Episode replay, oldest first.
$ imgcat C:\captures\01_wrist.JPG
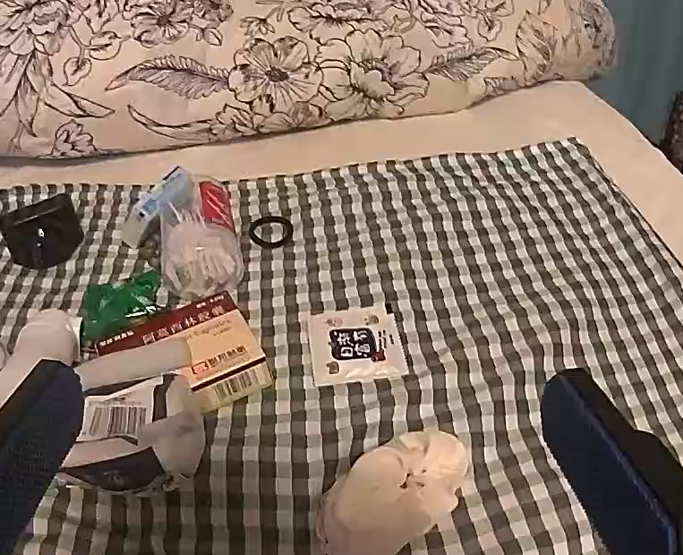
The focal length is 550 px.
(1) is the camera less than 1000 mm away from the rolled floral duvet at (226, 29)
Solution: yes
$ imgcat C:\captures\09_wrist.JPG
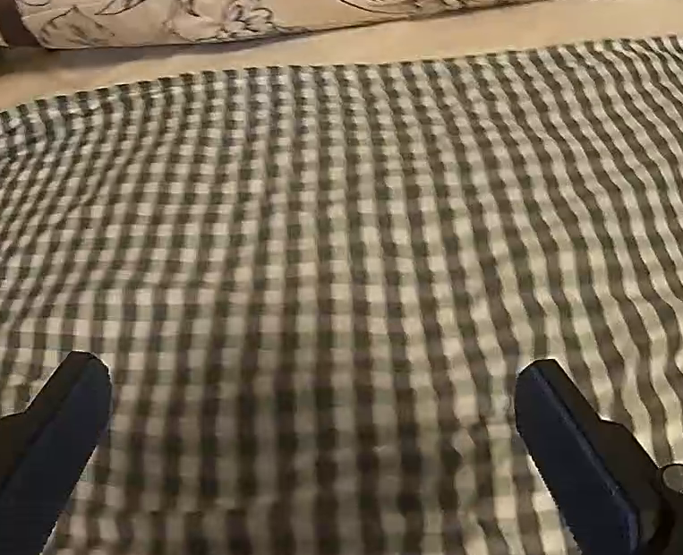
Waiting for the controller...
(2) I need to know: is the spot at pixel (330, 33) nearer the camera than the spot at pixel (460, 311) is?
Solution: no
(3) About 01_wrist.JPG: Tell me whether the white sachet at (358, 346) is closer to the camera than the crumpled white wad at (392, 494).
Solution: no
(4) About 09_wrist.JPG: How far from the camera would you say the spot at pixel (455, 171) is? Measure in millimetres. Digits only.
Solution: 356
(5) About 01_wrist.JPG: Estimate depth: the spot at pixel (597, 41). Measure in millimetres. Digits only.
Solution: 712
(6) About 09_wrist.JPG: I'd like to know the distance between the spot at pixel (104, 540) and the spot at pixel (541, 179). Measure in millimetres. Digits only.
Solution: 329
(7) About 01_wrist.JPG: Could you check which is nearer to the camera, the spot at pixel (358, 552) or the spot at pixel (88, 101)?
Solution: spot at pixel (358, 552)
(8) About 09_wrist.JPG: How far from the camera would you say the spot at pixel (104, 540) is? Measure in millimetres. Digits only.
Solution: 224
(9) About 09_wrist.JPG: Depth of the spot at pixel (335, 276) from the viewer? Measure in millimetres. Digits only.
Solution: 314
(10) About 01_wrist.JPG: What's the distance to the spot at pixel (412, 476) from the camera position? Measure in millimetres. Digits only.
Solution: 285
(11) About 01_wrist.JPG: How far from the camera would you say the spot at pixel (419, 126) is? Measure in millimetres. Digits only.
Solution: 637
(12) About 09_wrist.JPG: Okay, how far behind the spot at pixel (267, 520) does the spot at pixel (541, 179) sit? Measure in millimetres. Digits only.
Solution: 115
